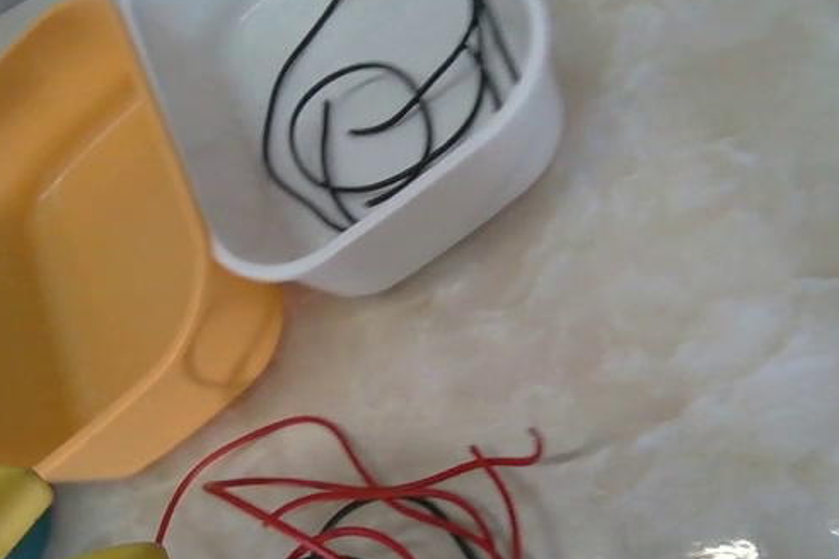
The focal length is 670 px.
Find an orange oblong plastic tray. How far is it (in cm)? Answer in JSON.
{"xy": [104, 334], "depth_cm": 36.6}
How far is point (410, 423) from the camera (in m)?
0.288
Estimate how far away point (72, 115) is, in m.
0.397
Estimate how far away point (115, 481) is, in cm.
34.1
